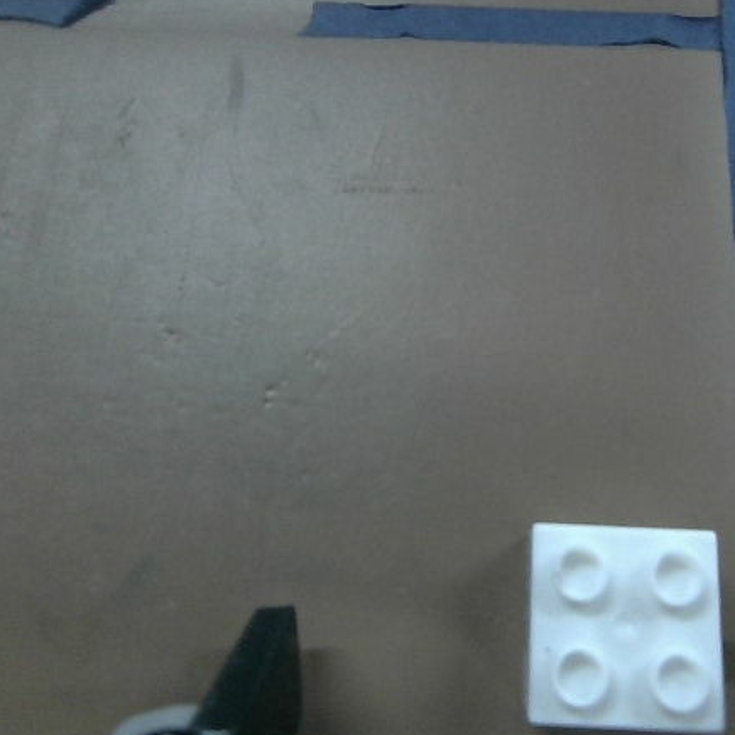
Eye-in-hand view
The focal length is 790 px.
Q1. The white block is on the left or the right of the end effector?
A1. right

